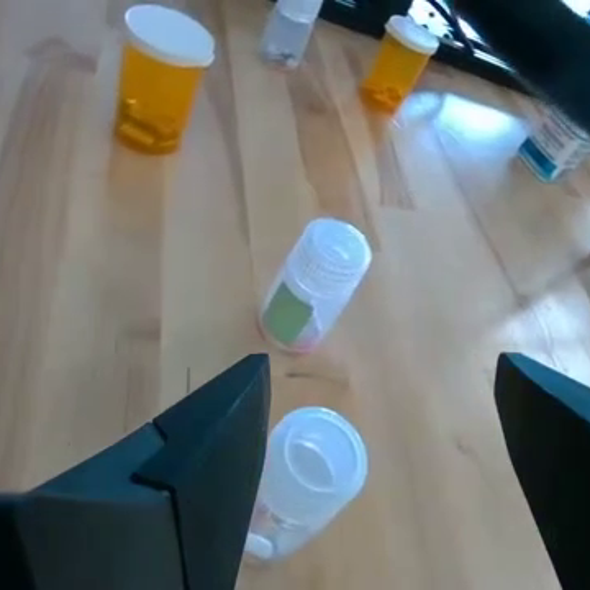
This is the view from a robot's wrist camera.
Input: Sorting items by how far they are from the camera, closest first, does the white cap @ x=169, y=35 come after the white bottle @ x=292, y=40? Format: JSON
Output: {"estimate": "no"}
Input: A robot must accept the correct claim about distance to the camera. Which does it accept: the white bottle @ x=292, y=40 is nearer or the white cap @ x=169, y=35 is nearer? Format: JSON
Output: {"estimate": "the white cap is nearer"}
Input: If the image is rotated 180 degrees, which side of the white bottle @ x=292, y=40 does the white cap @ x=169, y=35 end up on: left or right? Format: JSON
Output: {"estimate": "right"}
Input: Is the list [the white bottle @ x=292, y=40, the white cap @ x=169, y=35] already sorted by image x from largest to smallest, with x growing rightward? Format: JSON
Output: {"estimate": "yes"}
